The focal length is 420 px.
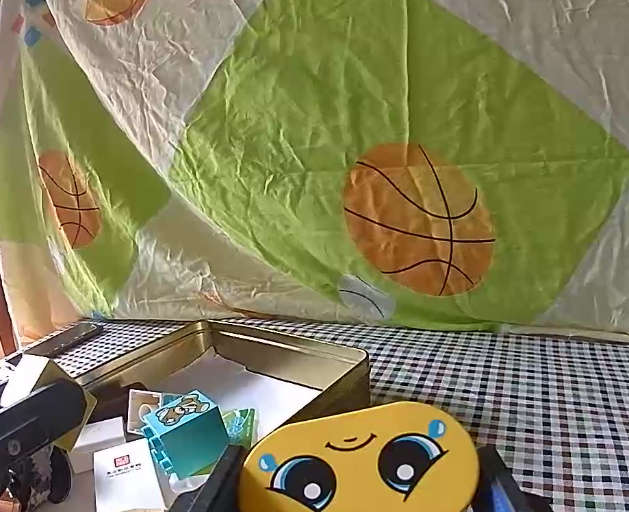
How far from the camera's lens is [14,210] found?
0.621 m

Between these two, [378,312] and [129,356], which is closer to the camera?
[129,356]

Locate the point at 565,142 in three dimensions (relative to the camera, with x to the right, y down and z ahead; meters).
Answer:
(0.235, -0.122, 0.347)

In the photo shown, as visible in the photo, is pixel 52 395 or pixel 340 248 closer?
pixel 52 395

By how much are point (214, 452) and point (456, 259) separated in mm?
298

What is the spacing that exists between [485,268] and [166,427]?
0.329 metres

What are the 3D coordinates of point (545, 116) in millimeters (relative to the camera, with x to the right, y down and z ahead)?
(214, -146, 349)

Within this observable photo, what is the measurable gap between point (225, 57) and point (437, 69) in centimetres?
23.4

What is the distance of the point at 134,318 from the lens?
0.571 meters

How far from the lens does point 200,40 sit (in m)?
0.451

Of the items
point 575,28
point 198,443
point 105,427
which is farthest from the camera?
point 575,28

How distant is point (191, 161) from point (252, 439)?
1.189 feet

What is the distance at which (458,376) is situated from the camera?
0.347 m

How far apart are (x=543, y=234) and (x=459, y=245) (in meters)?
0.087

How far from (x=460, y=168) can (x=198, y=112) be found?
30.1cm

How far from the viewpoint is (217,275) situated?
0.537 meters

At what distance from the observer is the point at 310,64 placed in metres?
0.417

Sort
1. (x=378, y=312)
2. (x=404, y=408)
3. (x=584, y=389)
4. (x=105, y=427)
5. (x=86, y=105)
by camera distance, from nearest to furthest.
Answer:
(x=404, y=408) → (x=105, y=427) → (x=584, y=389) → (x=378, y=312) → (x=86, y=105)

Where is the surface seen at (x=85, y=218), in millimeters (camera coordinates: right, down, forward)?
(-345, -71, 572)

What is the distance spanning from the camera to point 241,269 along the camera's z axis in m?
0.522

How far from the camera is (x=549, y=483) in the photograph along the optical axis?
0.649 ft

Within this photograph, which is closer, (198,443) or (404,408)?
(404,408)

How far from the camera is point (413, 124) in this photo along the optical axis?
0.395 m
